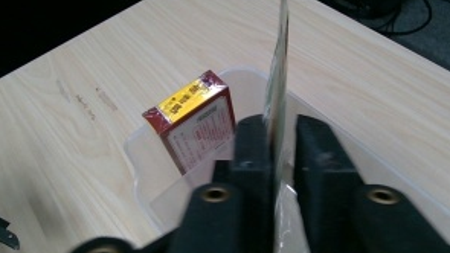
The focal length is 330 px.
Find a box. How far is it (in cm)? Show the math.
Pixel: (192, 124)
Endpoints: (163, 144), (231, 99)
Size in the image = sqrt((231 - 163)**2 + (144 - 99)**2) = 82 px
Actual size ~ 5.8 cm
Depth = focal length * actual size / size in the image = 330 * 5.8 / 82 = 23.3 cm
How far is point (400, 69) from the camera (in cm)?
39.3
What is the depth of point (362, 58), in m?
0.408
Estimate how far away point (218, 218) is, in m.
0.061
